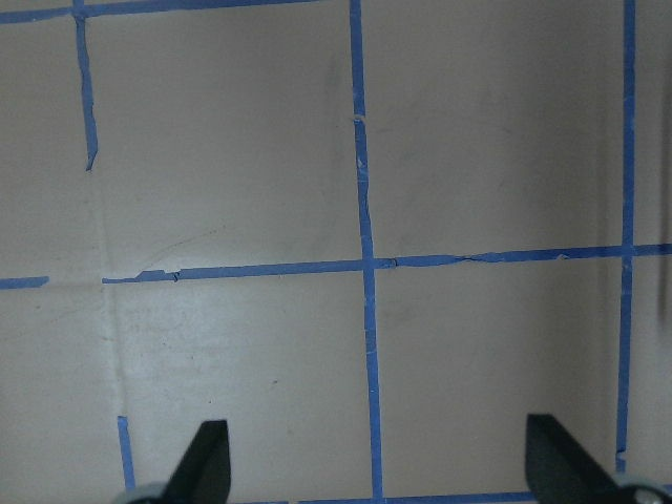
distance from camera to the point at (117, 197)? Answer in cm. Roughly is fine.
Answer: About 45 cm.
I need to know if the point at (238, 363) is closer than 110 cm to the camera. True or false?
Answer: True.
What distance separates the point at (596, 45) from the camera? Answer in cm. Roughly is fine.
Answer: About 42 cm.
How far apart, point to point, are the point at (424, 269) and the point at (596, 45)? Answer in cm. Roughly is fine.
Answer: About 25 cm.
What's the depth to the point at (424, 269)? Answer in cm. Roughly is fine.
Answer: About 45 cm.
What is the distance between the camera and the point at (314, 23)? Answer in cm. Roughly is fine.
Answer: About 42 cm.
